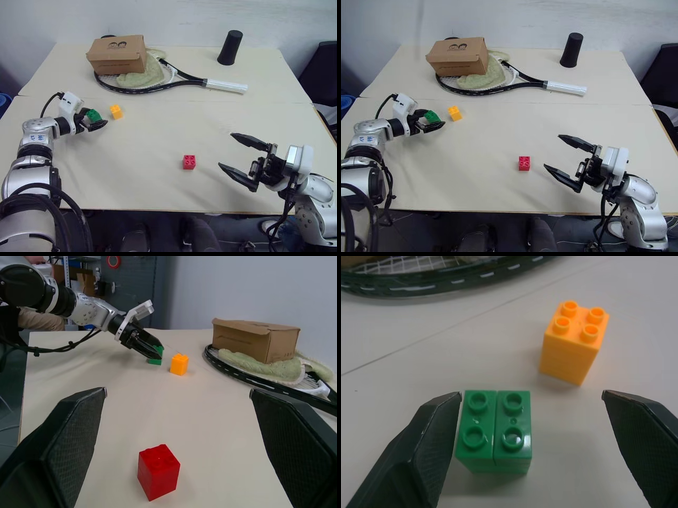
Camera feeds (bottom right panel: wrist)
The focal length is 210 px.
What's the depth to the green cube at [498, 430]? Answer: 8.8 centimetres
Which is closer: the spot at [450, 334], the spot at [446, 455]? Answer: the spot at [446, 455]
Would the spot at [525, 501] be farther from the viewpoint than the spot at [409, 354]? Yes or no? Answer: no
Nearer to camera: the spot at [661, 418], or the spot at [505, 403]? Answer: the spot at [661, 418]
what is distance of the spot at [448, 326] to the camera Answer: 17.1 centimetres
